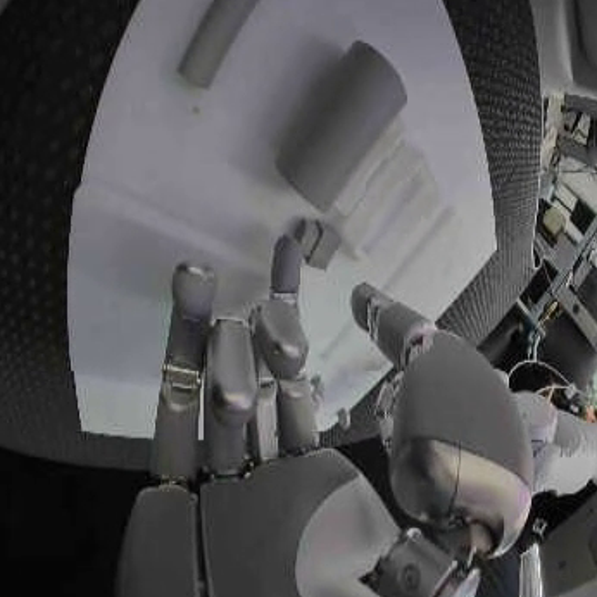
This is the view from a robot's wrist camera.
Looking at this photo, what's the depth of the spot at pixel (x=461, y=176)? 6.1 in
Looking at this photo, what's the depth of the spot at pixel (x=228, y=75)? 3.2 in
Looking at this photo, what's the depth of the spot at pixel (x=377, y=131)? 3.4 in
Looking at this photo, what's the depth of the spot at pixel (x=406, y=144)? 4.6 in
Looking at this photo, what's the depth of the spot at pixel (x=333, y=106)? 3.2 in
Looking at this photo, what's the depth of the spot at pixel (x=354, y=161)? 3.6 in
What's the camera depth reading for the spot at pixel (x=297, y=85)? 3.7 in
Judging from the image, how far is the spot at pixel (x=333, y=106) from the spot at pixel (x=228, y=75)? 1.8 in
